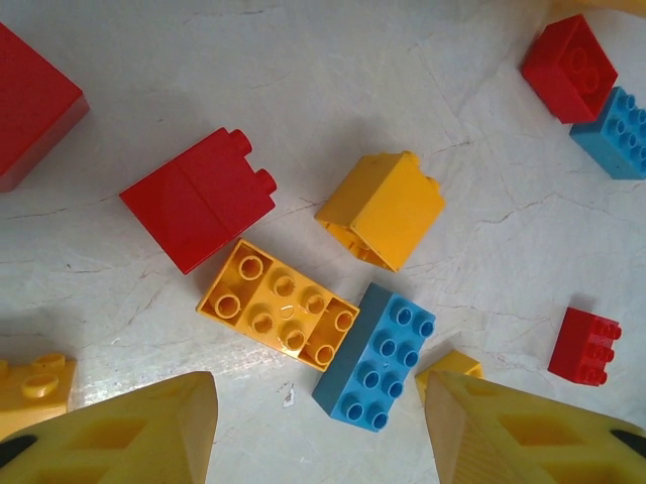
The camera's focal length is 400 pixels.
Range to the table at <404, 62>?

18.6 cm

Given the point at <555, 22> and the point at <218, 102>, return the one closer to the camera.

the point at <218, 102>

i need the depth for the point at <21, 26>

12.3 cm

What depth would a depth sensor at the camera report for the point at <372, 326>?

18.2 cm

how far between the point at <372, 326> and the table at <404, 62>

12.5 cm

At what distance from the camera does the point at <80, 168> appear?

13.6 cm

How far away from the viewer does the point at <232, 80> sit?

15.4 cm

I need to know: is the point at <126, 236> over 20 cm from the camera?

nope

